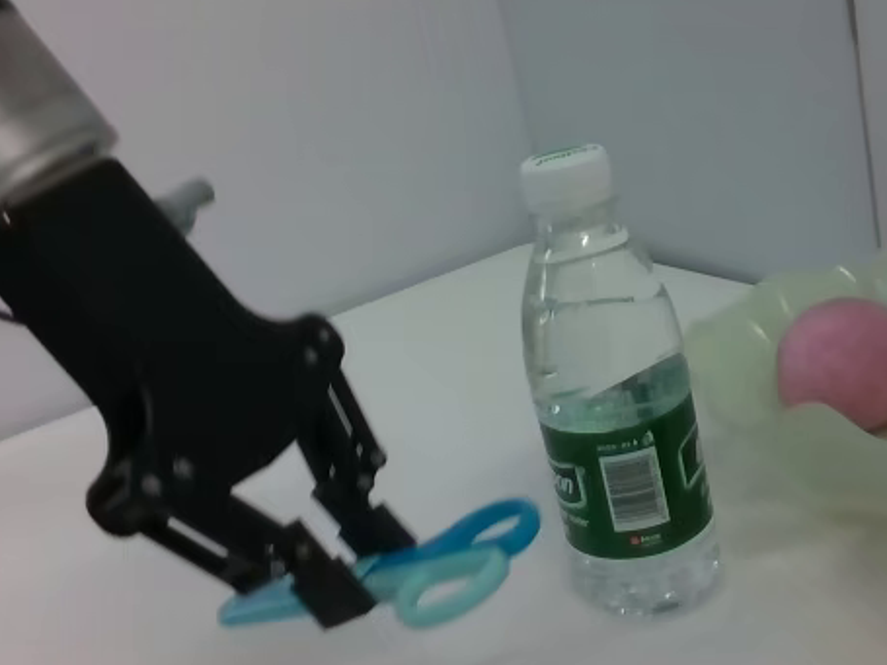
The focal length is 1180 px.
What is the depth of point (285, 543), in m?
0.346
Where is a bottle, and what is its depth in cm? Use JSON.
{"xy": [603, 348], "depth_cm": 42.1}
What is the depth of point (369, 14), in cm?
89.7
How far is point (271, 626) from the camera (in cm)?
50.7
